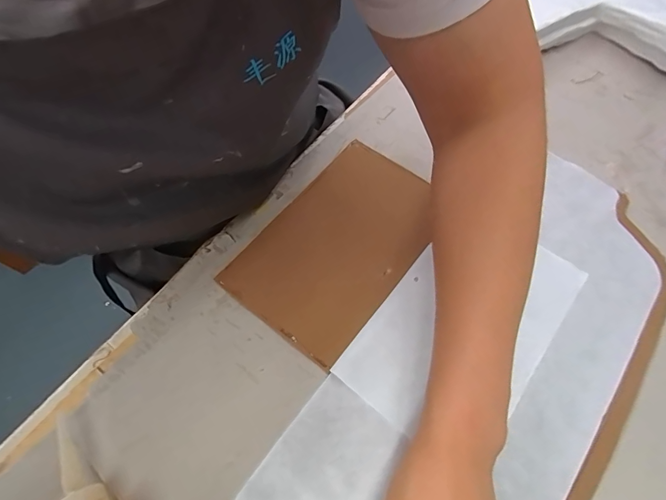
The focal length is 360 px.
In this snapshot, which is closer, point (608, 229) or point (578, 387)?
point (578, 387)

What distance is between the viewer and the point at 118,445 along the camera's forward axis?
257 millimetres

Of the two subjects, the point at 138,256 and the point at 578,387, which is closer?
the point at 578,387

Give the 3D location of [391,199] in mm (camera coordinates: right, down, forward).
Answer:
(58, -50, 360)

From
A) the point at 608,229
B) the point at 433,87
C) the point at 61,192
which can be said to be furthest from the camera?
the point at 608,229

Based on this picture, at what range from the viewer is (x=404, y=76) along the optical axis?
25.0 cm

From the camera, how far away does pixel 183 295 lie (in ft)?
1.02

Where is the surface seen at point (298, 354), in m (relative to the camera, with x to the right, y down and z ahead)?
(-0.027, 0.084, 0.289)

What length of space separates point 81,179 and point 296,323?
0.582 ft

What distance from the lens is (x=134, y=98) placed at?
0.19 metres

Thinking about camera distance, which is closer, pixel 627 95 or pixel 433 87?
pixel 433 87

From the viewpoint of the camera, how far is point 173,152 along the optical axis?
22.2 centimetres

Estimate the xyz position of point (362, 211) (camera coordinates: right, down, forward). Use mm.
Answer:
(30, -38, 355)

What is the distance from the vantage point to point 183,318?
0.994ft

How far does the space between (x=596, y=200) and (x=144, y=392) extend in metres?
0.43

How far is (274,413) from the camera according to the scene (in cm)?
26.9

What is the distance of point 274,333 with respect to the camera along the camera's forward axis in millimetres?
296

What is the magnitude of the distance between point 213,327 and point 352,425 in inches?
5.34

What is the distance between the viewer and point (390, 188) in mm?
364

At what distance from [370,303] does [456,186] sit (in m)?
0.12

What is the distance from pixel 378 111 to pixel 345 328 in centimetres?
25.0

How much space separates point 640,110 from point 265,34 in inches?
16.91

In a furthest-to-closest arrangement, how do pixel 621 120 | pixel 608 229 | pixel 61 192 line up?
pixel 621 120
pixel 608 229
pixel 61 192
